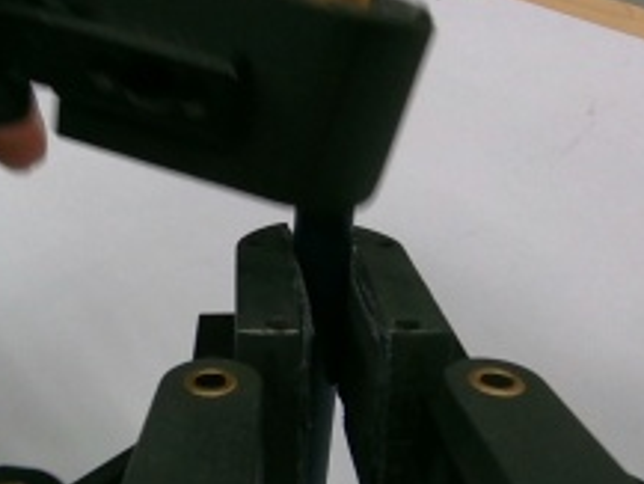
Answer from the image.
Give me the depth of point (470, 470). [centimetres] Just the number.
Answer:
6.4
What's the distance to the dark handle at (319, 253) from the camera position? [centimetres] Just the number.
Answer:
8.6
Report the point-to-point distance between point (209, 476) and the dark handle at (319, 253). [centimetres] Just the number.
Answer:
3.8
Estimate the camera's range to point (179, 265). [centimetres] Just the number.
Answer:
25.8
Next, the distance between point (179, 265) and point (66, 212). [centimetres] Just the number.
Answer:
6.7
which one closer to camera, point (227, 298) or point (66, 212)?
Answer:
point (227, 298)
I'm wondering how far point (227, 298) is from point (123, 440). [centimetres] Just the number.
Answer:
6.8
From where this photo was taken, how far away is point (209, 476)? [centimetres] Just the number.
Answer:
5.4
